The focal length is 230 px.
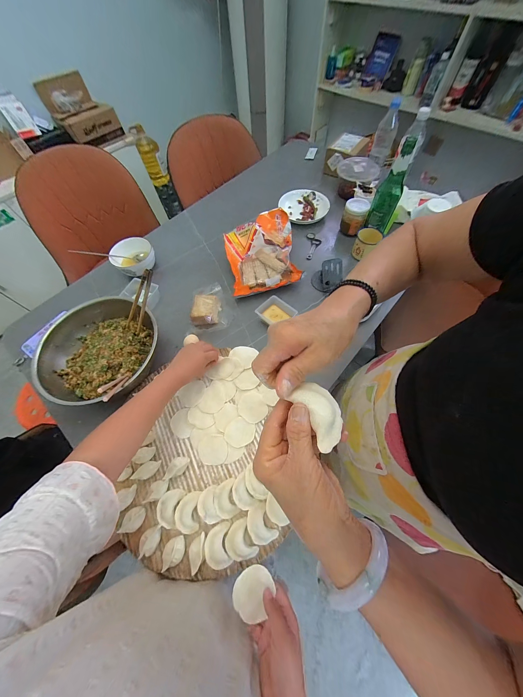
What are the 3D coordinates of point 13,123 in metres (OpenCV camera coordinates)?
(-1.275, -1.160, 1.171)

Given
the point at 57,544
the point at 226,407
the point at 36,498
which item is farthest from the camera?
the point at 226,407

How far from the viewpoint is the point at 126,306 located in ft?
1.953

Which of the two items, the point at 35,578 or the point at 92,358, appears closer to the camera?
the point at 35,578

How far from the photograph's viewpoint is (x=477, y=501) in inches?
9.47

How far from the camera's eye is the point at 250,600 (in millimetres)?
330

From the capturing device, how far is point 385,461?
34.2cm

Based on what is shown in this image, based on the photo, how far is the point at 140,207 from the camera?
0.990 metres

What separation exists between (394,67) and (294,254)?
1831 millimetres

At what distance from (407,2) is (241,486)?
8.006ft

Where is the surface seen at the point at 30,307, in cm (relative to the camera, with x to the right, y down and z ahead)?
(-151.7, -26.8, 149.2)

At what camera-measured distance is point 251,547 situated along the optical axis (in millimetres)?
397

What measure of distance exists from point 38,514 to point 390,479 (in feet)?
1.432

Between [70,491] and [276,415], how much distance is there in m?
0.260

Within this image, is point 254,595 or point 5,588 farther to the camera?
point 254,595

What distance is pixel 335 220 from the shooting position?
33.10 inches

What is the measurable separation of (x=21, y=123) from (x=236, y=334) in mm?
1732

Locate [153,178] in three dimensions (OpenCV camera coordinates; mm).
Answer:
(-801, -1262, 1687)

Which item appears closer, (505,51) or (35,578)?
(35,578)

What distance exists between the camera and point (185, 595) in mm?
331

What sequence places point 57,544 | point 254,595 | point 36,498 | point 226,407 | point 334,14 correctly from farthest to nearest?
point 334,14
point 226,407
point 254,595
point 36,498
point 57,544

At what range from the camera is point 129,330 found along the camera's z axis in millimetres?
573

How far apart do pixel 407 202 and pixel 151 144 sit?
64.96 inches
